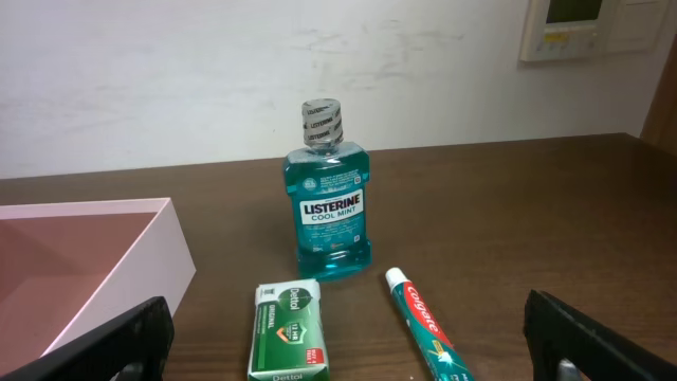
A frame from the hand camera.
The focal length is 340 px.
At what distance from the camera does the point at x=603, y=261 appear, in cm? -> around 34.8 cm
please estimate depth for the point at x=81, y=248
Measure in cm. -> around 35.7 cm
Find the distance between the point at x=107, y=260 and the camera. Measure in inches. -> around 14.4 in
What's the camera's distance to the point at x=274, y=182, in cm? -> around 53.8 cm
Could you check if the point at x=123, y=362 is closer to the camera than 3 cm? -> no
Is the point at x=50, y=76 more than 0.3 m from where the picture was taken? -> yes
